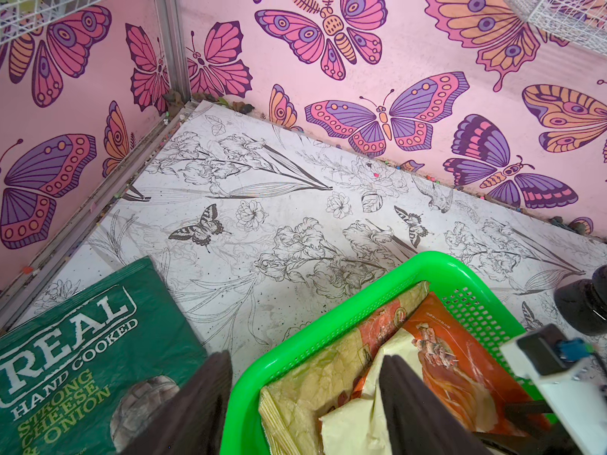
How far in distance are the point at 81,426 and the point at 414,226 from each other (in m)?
0.55

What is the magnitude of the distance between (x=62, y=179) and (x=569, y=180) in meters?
0.99

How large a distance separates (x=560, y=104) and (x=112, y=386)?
80.8cm

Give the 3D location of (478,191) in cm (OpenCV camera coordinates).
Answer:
(44.5, -8.7, 63.9)

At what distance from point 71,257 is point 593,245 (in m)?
1.06

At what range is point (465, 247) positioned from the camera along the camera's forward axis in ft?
1.70

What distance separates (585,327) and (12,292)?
0.89 m

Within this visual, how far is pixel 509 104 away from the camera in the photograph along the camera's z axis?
48.6cm

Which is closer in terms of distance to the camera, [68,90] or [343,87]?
[68,90]

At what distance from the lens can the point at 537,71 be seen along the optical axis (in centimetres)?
44.1

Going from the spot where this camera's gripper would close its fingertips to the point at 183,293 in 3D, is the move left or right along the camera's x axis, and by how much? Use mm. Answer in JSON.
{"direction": "left", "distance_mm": 168}

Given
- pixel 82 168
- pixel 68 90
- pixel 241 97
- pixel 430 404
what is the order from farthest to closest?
pixel 241 97, pixel 82 168, pixel 68 90, pixel 430 404

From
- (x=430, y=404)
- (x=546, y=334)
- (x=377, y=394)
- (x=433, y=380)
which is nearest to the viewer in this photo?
(x=430, y=404)

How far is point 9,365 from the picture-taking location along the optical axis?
0.27 metres

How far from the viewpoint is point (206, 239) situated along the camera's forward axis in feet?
1.34

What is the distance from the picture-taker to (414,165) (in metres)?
0.62

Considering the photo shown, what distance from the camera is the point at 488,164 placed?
58.4 centimetres

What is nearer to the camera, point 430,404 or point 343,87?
point 430,404

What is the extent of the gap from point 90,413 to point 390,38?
64.4 cm

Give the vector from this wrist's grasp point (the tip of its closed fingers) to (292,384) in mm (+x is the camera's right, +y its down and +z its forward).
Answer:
(-13, 100, 166)

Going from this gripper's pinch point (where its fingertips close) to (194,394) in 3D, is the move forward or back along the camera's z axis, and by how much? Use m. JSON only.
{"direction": "back", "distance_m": 0.022}

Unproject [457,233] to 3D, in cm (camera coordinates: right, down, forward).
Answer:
(32.6, 1.1, 53.5)

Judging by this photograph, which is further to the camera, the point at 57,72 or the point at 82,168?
the point at 82,168

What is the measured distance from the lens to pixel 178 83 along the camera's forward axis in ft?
1.89

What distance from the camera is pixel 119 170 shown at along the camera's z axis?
0.47 metres

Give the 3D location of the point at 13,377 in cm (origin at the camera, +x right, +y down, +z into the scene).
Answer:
(-29.7, 14.4, 26.9)

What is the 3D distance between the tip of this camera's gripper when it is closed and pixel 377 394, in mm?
234
